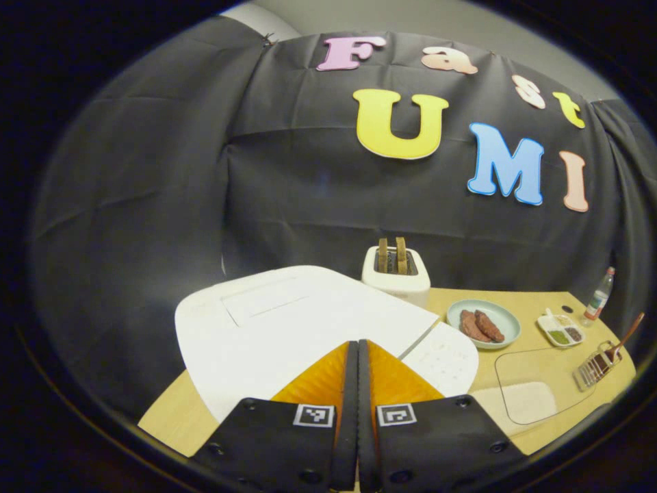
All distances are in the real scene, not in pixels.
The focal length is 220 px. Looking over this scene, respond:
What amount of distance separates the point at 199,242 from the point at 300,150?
1.884 feet

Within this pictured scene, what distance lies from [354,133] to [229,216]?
25.27 inches

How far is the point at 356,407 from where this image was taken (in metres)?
0.07

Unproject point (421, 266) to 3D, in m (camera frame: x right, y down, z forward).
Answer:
(0.208, 0.050, 0.459)

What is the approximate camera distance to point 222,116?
29.24 inches

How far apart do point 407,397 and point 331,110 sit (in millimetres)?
925

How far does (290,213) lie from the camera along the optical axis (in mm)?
811

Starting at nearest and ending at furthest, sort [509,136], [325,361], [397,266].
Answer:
[325,361] < [397,266] < [509,136]

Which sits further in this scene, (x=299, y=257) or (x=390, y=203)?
(x=299, y=257)

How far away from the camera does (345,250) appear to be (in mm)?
789

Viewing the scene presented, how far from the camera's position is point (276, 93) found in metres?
0.75

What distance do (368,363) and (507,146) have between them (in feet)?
3.05

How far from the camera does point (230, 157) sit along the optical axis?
845mm

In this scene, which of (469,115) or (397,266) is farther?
(469,115)

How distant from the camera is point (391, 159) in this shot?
68.0cm

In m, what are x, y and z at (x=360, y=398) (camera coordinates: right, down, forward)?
(0.012, 0.081, 0.078)

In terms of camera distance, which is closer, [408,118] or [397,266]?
[397,266]

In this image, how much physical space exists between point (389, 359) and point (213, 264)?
92.9cm

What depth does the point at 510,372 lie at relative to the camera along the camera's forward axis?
25.8cm

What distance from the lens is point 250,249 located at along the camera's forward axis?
2.926 ft

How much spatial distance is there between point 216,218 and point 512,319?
1155mm

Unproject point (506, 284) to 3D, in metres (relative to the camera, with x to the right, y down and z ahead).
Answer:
(0.705, 0.174, 0.652)

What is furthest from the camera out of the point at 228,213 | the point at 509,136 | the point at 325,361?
the point at 228,213
